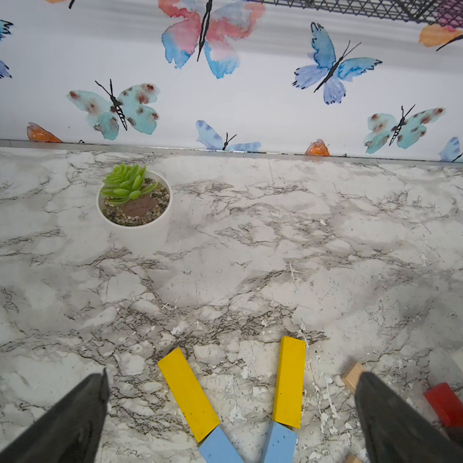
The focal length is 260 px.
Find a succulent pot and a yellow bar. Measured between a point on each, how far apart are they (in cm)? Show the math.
Succulent pot: at (144, 238), depth ~ 33.7 cm
Yellow bar: at (203, 420), depth ~ 28.4 cm
Gap across the image ~ 20.3 cm
Depth gap = 33.7 - 28.4 = 5.3 cm
Total distance = sqrt(gap across the image**2 + depth gap**2) = sqrt(20.3**2 + 5.3**2) = 21.0 cm
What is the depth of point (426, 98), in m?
0.486
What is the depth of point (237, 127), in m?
0.503
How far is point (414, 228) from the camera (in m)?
0.478
